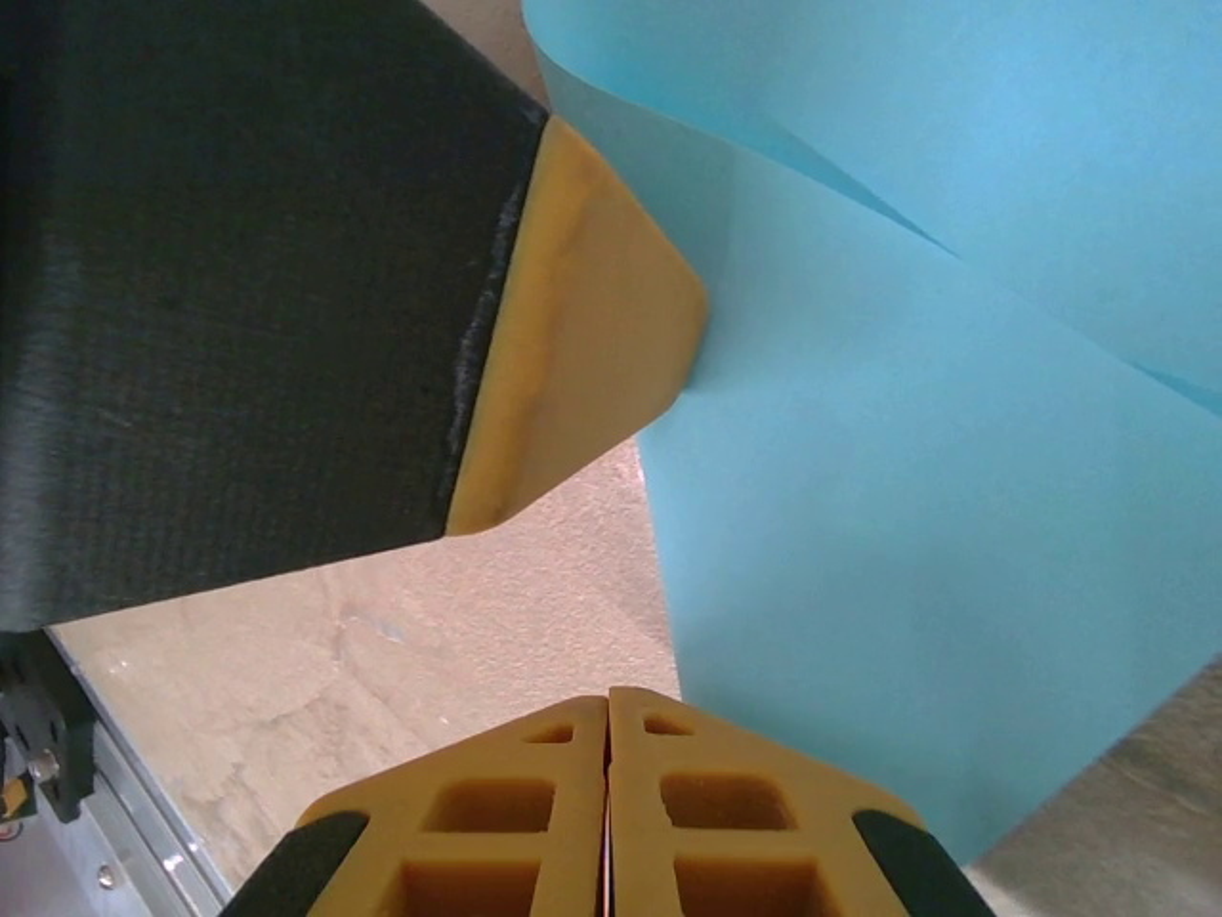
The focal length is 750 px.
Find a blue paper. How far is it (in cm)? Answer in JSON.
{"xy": [940, 530], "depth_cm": 8.0}
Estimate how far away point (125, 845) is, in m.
0.29
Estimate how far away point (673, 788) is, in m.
0.07
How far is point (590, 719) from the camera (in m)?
0.08
